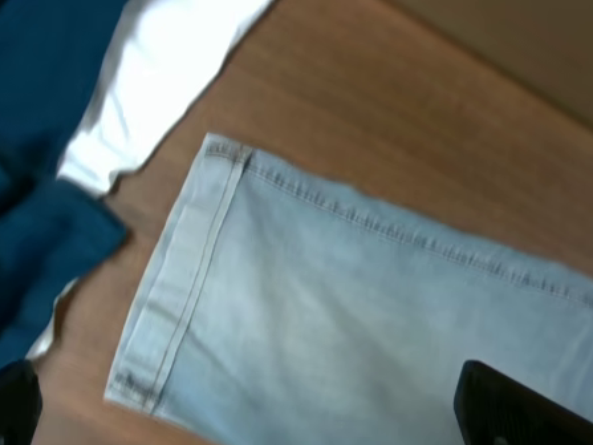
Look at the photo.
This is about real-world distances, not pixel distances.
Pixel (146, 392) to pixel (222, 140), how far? 18.6 centimeters
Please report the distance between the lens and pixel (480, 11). 31.3 centimeters
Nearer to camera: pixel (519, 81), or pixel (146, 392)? Pixel (146, 392)
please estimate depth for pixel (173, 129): 30.3 centimeters
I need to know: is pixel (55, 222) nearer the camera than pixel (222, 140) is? Yes
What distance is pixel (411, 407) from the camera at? 33.2 centimeters
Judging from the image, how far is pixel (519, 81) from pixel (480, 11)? 8.0 centimeters
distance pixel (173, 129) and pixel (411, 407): 27.2 centimeters
